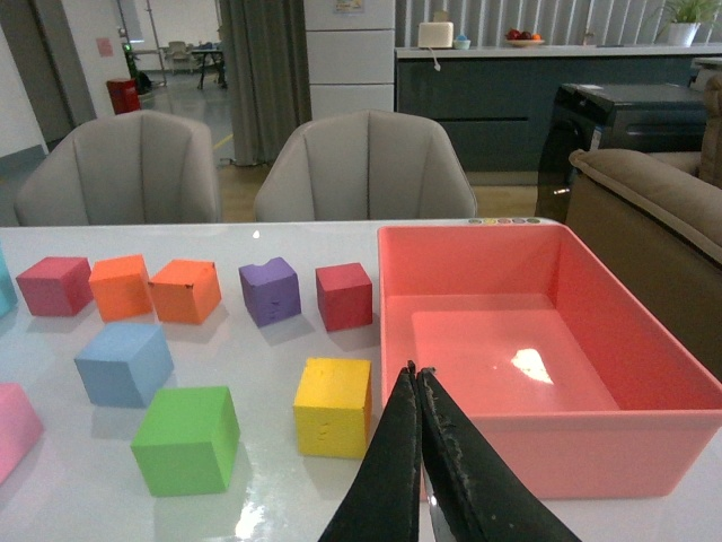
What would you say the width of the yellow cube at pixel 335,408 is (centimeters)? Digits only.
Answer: 6.3
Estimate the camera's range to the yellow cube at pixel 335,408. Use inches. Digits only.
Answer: 14.3
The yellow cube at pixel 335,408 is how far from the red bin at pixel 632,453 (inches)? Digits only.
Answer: 8.7
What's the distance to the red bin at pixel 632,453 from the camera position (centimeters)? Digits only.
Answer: 32.2
